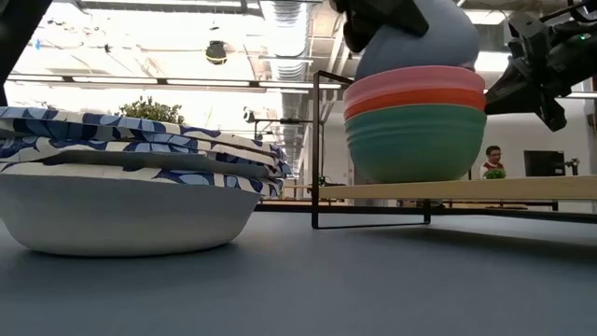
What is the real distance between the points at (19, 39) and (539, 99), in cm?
67.8
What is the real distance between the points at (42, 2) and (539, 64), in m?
0.620
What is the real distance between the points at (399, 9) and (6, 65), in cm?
47.1
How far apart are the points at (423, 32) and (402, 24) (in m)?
0.021
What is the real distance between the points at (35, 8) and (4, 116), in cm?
14.3
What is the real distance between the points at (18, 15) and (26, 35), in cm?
2.5
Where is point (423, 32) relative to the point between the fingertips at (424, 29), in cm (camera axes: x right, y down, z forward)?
-0.1, 0.2, 0.0
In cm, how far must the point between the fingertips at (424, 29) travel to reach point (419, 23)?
0.8
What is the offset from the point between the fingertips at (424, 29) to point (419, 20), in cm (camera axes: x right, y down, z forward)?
-0.6, -0.7, -0.4
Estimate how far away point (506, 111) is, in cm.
42.1
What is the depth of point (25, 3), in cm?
36.8
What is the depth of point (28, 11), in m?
0.374
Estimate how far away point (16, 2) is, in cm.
36.0
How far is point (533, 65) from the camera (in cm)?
37.4
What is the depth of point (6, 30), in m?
0.364
